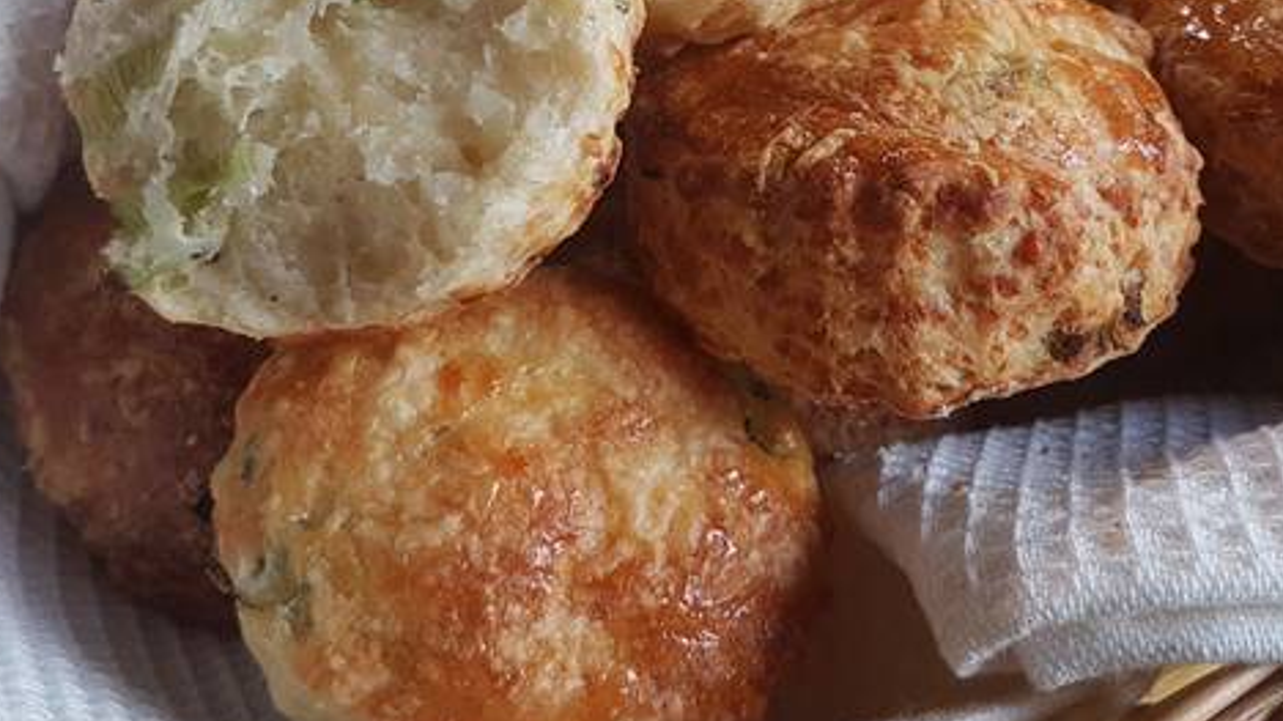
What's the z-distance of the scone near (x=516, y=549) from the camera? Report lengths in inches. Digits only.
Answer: 10.9
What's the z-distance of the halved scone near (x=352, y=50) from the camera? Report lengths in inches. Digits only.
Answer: 10.9
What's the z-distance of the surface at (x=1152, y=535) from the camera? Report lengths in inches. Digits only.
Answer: 10.5
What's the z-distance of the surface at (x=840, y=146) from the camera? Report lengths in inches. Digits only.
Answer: 11.0
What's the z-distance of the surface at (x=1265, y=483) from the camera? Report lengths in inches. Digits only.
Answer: 10.7
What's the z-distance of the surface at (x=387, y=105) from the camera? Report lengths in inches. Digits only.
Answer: 10.8
